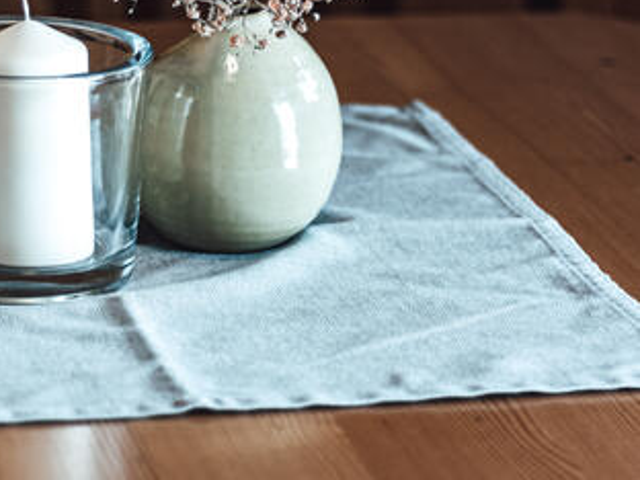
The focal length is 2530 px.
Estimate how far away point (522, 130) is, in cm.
159.3
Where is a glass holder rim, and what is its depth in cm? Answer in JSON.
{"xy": [9, 19], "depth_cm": 137.1}
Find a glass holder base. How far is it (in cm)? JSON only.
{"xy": [15, 280], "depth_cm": 128.4}
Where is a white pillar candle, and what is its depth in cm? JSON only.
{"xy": [31, 148], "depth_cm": 126.5}
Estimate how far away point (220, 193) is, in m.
1.340
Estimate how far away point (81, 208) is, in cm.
128.3
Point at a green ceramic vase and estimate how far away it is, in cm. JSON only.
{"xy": [238, 140], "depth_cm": 133.3}
